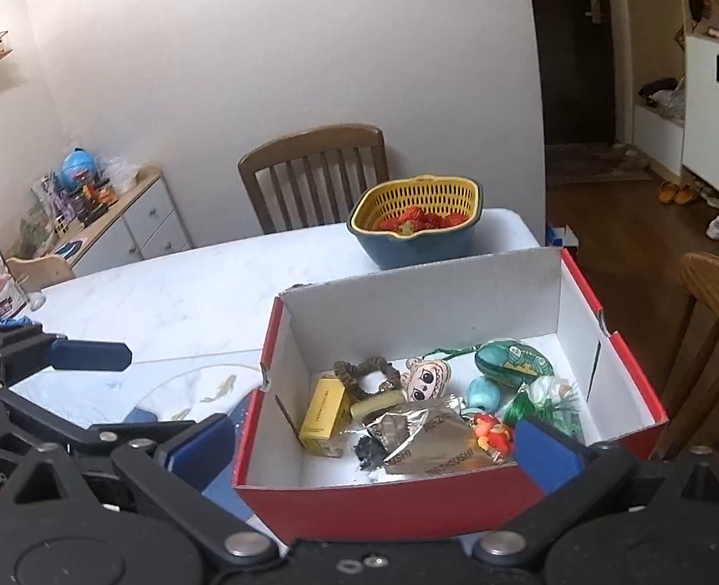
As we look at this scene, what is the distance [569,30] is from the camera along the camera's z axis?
2.34 m

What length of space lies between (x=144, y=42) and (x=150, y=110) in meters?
0.25

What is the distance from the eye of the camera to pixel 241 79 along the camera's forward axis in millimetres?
1220

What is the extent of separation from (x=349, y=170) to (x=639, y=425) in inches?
48.17

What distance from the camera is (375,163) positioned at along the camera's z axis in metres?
1.28

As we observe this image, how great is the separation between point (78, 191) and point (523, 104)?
58.32 inches

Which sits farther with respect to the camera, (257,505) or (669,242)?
(669,242)

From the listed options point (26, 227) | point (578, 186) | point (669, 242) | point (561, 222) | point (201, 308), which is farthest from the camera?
point (578, 186)

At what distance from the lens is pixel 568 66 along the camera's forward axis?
2.48 m

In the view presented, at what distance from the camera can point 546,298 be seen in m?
0.41

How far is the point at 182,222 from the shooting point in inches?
59.75

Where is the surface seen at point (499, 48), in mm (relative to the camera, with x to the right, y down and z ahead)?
(419, -758, 1134)

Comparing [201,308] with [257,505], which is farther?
[201,308]

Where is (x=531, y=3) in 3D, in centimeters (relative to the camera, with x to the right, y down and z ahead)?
(51.0, -89.5, 103.3)

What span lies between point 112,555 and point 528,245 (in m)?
0.62

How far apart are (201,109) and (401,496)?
1.38m

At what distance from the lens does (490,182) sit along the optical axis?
4.594ft

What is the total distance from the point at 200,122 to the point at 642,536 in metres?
1.51

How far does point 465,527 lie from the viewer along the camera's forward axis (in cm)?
27.2

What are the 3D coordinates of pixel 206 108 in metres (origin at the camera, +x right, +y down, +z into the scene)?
(-0.506, -0.609, 1.273)

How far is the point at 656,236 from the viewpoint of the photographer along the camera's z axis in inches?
70.94

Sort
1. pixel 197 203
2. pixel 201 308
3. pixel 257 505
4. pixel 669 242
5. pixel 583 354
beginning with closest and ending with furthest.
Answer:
1. pixel 257 505
2. pixel 583 354
3. pixel 201 308
4. pixel 197 203
5. pixel 669 242
